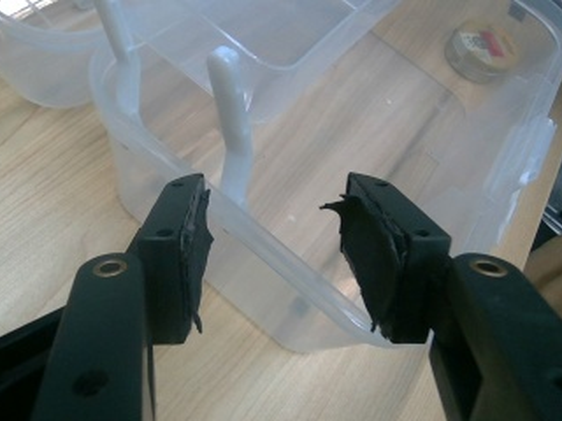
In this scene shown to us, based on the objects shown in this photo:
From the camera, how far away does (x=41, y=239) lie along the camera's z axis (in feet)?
0.690

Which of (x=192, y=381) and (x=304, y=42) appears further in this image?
(x=304, y=42)

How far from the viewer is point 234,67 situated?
0.377ft

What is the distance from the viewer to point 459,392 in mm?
70

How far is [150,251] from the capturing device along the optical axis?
0.253 ft

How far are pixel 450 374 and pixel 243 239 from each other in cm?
9.1

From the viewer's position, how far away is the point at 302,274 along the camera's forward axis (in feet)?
0.467

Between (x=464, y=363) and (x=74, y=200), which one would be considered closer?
(x=464, y=363)

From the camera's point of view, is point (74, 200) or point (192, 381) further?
point (74, 200)

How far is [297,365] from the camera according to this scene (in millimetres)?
229

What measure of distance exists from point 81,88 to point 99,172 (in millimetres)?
61

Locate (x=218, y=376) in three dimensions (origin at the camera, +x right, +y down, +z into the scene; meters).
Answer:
(-0.035, 0.094, 0.212)

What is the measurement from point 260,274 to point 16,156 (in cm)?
17.2

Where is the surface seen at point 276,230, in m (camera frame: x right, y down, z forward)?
(-0.004, 0.014, 0.262)

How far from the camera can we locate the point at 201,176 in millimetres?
111

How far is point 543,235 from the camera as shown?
431 mm

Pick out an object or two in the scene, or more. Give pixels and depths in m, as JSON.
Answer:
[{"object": "box", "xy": [332, 123], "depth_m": 0.321}]

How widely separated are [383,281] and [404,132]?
0.281 m
